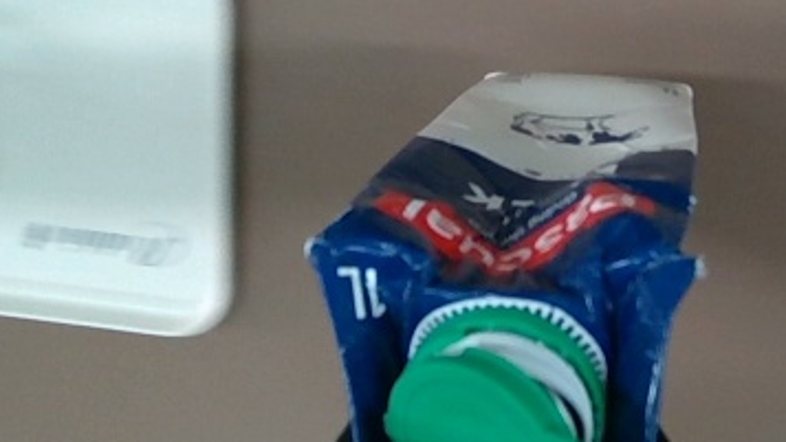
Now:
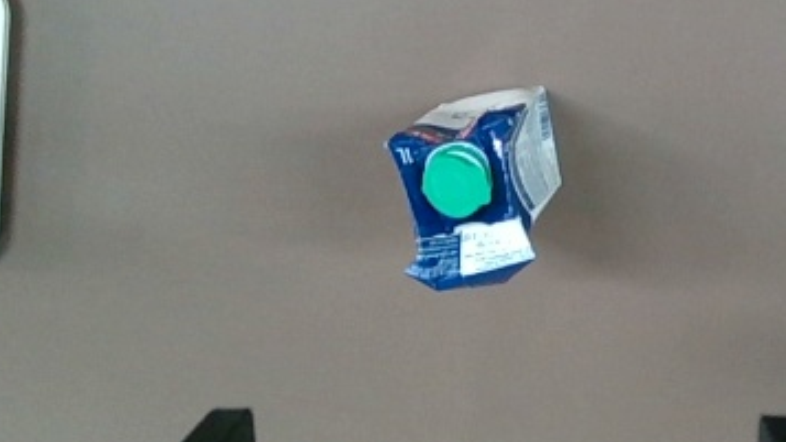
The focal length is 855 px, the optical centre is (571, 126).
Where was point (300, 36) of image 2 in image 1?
[644, 20]
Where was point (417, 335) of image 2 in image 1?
[782, 394]
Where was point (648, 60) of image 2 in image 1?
out of view
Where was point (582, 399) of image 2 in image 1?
out of view
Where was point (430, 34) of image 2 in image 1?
out of view
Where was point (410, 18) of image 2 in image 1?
out of view
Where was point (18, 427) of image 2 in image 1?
out of view
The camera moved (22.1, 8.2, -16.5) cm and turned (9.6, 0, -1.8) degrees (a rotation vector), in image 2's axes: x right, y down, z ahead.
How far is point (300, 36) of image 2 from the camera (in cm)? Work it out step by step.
In image 1: (644, 20)
Lens distortion: small
Without the rotation = (644, 20) rotated by (-9.6, 0, 1.8) degrees = (645, 166)
Parallax in x = 645 - 300 = 345 px
Pixels from centre = 645 - 571 = 74 px
Depth = (focal length · move right - pixels from centre · move ahead) / parallax = (855 · 22.1 - 74 · (-16.5)) / 345 = (18895.5 - (-1221)) / 345 = 20116.5 / 345 = 58.3 cm
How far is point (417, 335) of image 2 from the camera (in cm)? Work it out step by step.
In image 1: (782, 394)
Lens distortion: small
Without the rotation = (782, 394) rotated by (-9.6, 0, 1.8) degrees = (786, 569)
Parallax in x = 786 - 417 = 369 px
Pixels from centre = 786 - 571 = 215 px
Depth = (focal length · move right - pixels from centre · move ahead) / parallax = (855 · 22.1 - 215 · (-16.5)) / 369 = (18895.5 - (-3547.5)) / 369 = 22443 / 369 = 60.8 cm
